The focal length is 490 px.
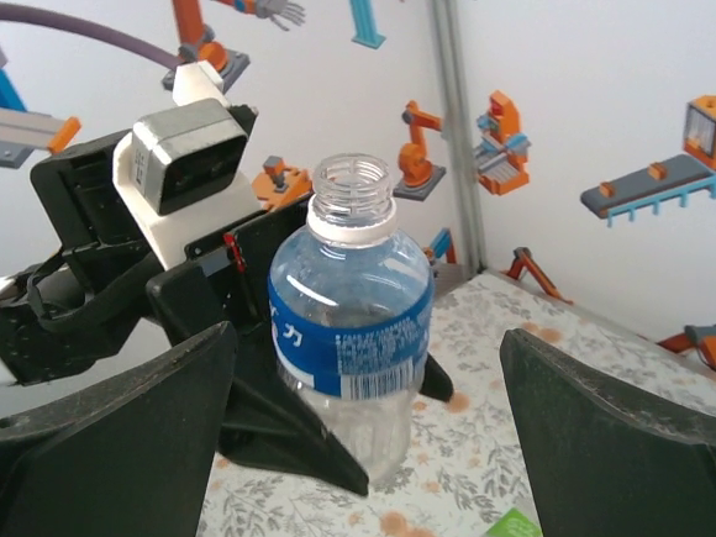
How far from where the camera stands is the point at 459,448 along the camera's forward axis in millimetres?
647

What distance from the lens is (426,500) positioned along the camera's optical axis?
594 millimetres

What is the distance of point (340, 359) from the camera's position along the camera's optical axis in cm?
17.6

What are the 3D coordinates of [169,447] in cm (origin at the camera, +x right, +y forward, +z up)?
(-4.0, 10.3, -3.8)

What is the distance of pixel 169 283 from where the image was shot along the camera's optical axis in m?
0.199

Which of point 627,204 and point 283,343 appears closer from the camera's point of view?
point 283,343

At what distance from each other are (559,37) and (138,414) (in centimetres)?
75.1

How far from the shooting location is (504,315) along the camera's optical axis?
86.2 centimetres

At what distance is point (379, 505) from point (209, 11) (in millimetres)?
680

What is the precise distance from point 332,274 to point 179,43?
1.990 feet

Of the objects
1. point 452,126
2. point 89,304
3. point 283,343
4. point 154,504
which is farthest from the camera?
point 452,126

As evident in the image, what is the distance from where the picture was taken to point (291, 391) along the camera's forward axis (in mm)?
208

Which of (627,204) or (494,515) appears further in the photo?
(627,204)

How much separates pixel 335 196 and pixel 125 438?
0.098m

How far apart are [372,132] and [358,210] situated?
27.76 inches

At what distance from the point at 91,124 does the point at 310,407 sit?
0.584 meters

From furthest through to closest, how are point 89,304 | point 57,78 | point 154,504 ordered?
point 57,78 > point 89,304 > point 154,504

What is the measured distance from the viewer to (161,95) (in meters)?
0.656

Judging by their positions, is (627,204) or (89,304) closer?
(89,304)

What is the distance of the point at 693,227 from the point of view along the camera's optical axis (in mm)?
619

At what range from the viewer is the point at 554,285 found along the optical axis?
2.923 ft

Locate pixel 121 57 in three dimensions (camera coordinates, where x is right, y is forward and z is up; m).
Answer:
(-0.298, 0.620, 0.266)

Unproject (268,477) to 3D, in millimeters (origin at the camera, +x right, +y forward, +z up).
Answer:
(-127, 687, -296)
